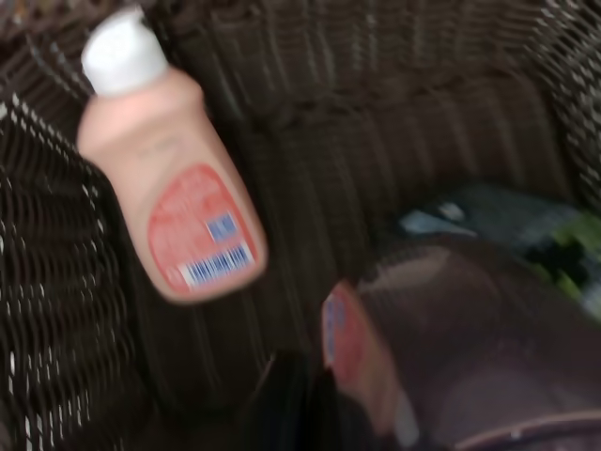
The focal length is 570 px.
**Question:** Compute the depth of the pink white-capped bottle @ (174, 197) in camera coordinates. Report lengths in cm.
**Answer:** 22.1 cm.

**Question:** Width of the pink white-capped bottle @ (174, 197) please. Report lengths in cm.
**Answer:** 4.4 cm.

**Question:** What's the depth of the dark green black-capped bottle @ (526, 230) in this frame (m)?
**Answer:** 0.226 m.

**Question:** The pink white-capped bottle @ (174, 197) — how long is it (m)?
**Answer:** 0.114 m.

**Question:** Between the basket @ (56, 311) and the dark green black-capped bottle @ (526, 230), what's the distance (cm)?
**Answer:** 18.6 cm.

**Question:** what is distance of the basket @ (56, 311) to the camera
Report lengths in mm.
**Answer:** 223 mm.

